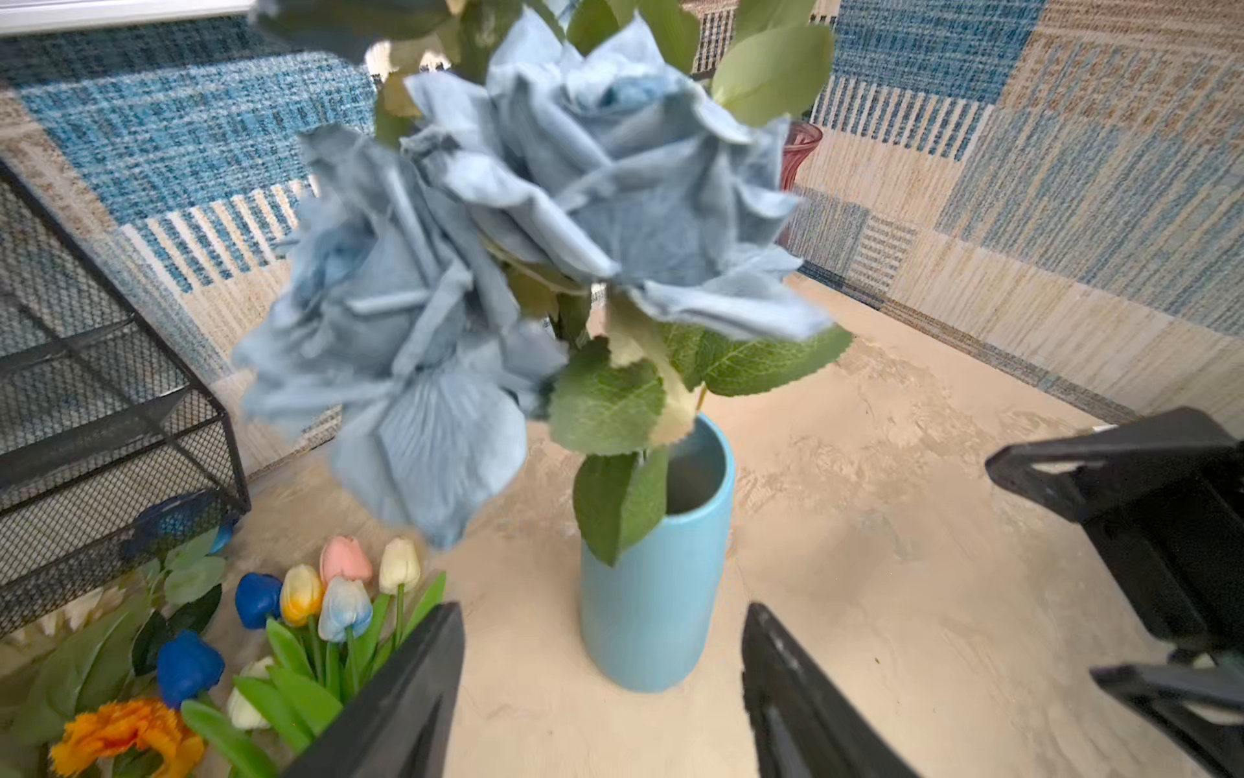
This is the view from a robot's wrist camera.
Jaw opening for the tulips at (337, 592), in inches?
1.5 inches.
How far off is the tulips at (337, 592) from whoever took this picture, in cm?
34.2 centimetres.
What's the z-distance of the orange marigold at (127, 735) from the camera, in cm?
28.1 centimetres.
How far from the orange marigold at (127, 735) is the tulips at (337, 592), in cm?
13.1 centimetres.
